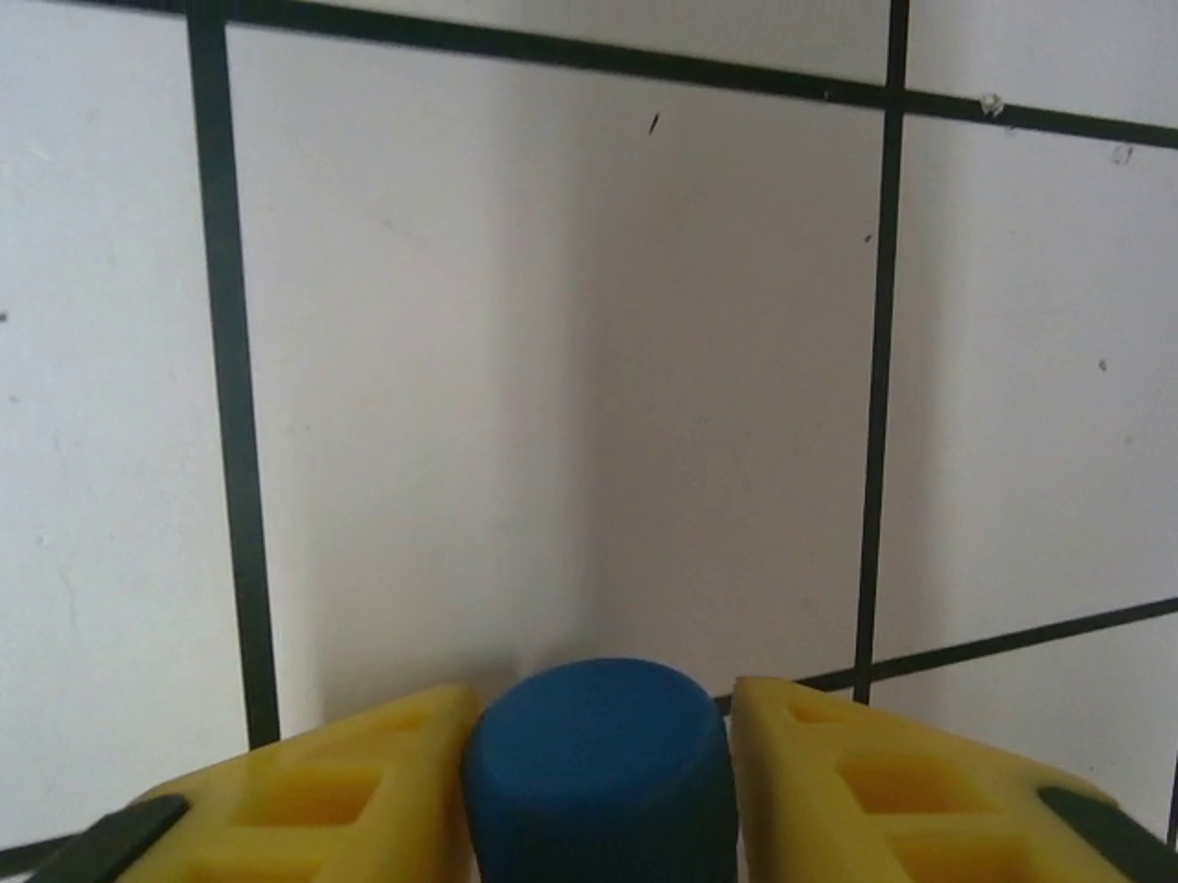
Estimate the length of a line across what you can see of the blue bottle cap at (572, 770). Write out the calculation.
Real size ≈ 2.9 cm
Endpoints: (464, 770), (731, 770)
Size in the image = 731 − 464 = 267 px
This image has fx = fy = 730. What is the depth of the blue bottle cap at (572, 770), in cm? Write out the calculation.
Distance = focal length × real size / size in the image = 730 × 2.9 / 267 = 7.9 cm
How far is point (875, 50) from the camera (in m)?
0.114
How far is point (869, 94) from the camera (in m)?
0.115
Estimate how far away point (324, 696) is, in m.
0.097
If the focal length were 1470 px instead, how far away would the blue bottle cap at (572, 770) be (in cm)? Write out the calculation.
Distance = focal length × real size / size in the image = 1470 × 2.9 / 267 = 16.0 cm
